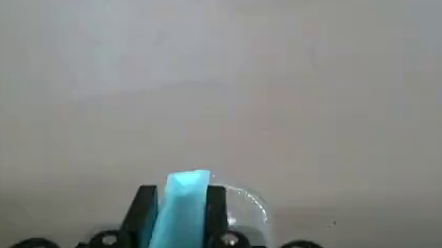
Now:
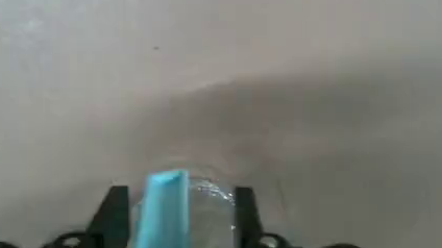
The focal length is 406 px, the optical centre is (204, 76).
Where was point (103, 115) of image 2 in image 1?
[217, 9]
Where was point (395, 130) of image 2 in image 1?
[383, 27]
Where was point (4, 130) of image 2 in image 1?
[165, 15]
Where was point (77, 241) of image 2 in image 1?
on the gripper
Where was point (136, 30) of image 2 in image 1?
out of view
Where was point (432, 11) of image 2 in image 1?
out of view
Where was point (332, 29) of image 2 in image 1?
out of view
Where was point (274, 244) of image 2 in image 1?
on the gripper
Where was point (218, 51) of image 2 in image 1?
out of view
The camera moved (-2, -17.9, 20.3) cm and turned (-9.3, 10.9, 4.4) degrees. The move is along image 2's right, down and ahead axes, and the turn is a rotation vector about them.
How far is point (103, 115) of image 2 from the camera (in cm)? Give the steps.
In image 1: (217, 9)
Lens distortion: small
Without the rotation = (217, 9) rotated by (9.3, -10.9, -4.4) degrees = (130, -61)
Parallax in y = -61 - 115 = -176 px
Pixels from centre = -61 - 76 = -137 px
Depth = (focal length * move down - pixels from centre * move ahead) / parallax = (406 * (-17.9) - (-137) * 20.3) / (-176) = (-7267.4 - (-2781.1)) / (-176) = -4486.3 / (-176) = 25.5 cm
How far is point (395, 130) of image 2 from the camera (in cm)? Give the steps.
In image 1: (383, 27)
Lens distortion: small
Without the rotation = (383, 27) rotated by (9.3, -10.9, -4.4) degrees = (295, -47)
Parallax in y = -47 - 130 = -177 px
Pixels from centre = -47 - 76 = -123 px
Depth = (focal length * move down - pixels from centre * move ahead) / parallax = (406 * (-17.9) - (-123) * 20.3) / (-177) = (-7267.4 - (-2496.9)) / (-177) = -4770.5 / (-177) = 27.0 cm
